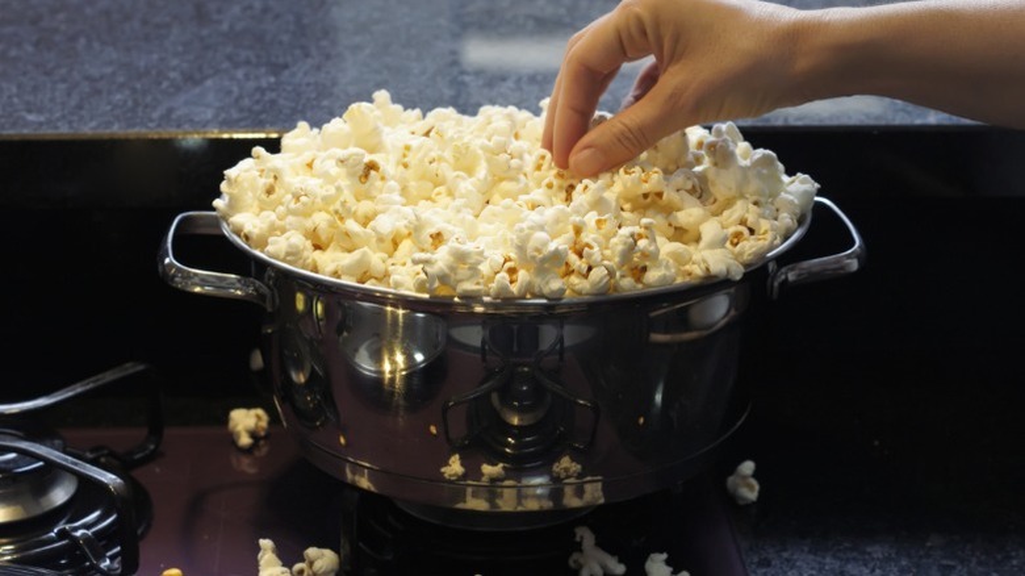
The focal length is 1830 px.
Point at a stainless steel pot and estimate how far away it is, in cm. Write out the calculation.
Location: (506, 382)
Opposite edges: (164, 276), (748, 382)
Apparent span = √((748 − 164)² + (382 − 276)²) = 594 px
Real span ≈ 26.2 cm
Depth = focal length × real span / apparent span = 1830 × 26.2 / 594 = 80.7 cm
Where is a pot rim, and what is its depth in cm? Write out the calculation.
Location: (506, 305)
Opposite edges: (238, 247), (806, 232)
Apparent span = √((806 − 238)² + (247 − 232)²) = 568 px
Real span ≈ 23.9 cm
Depth = focal length × real span / apparent span = 1830 × 23.9 / 568 = 77.0 cm
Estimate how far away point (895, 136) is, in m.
1.01
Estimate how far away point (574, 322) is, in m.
0.78
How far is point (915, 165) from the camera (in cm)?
101.4
